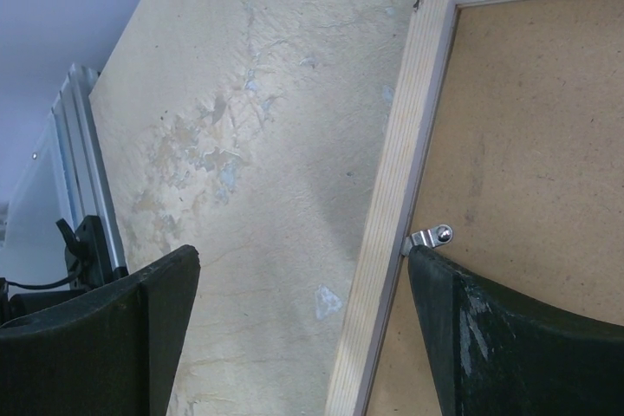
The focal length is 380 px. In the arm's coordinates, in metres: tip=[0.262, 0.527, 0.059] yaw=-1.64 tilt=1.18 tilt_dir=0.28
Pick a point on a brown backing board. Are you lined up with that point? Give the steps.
Brown backing board: at (544, 184)
Going straight down, the gripper lands at: (360, 256)
Gap right in the picture ≈ 0.079 m
Gap up in the picture ≈ 0.022 m
Picture right, in the arm's axes = (cos(yaw), sin(yaw)) = (cos(-1.64), sin(-1.64)) = (-0.069, -0.998)
Picture up, in the arm's axes = (-sin(yaw), cos(yaw)) = (0.998, -0.069)
Move = gap right * picture right + gap up * picture up = 0.079 * (-0.069, -0.998) + 0.022 * (0.998, -0.069) = (0.017, -0.080) m
Target = tip + move = (0.262, 0.527) + (0.017, -0.080) = (0.279, 0.447) m
Length of the move = sqrt(0.017^2 + (-0.080)^2) = 0.082 m
Lined up (within 0.02 m)? 0.082 >= 0.02, so no
